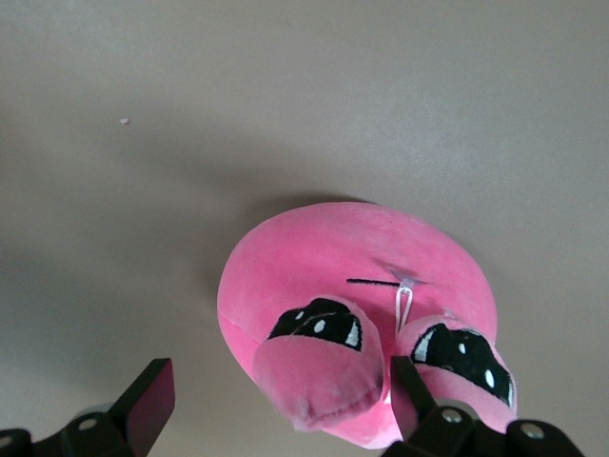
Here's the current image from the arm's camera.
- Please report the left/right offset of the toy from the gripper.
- Looks like 2.5 cm to the right.
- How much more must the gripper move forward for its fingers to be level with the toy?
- 2.4 cm from the fingertips.
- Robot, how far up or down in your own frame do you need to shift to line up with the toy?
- Looks like 2.8 cm up.
